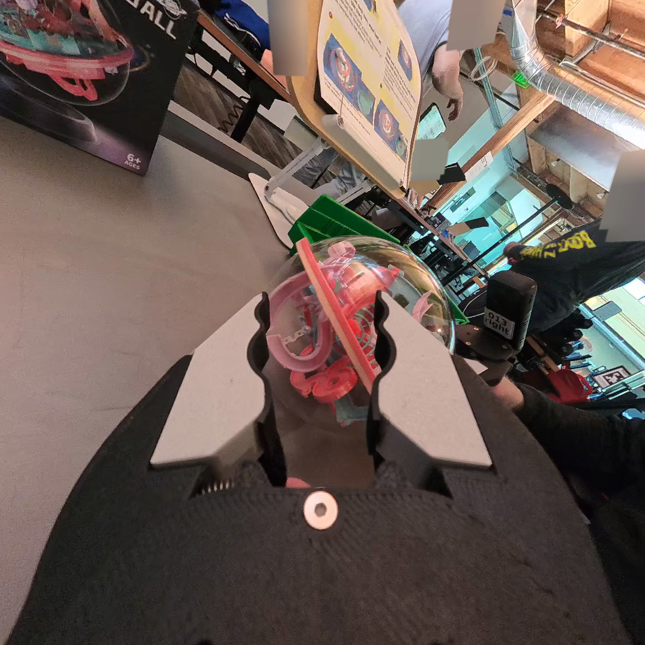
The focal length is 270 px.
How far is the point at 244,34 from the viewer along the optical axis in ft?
4.83

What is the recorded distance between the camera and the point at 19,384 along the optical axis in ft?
0.46

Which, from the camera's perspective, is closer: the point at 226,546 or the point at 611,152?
the point at 226,546

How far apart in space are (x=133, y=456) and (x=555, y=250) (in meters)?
1.59

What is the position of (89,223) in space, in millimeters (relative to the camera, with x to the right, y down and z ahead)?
(-193, -82, 225)

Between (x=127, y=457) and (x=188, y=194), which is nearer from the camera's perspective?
(x=127, y=457)

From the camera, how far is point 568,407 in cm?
40.2

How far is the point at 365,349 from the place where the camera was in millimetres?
155

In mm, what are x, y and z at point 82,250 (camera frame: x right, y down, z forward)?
(-183, -55, 206)

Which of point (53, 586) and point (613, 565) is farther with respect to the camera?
point (613, 565)

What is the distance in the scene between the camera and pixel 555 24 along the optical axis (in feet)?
10.64

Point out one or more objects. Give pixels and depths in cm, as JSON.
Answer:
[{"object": "yellow instruction sheet", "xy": [370, 87], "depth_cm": 42.1}, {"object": "dark retail box", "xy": [87, 70], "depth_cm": 23.0}, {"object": "grey table", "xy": [104, 279], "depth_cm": 20.4}]

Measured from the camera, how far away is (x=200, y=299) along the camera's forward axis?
252 mm

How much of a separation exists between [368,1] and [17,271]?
53.8 centimetres

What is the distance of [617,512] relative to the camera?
0.957 ft

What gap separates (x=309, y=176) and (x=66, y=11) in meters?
4.00

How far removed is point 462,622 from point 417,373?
0.05 m

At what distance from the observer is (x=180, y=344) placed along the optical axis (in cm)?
21.1
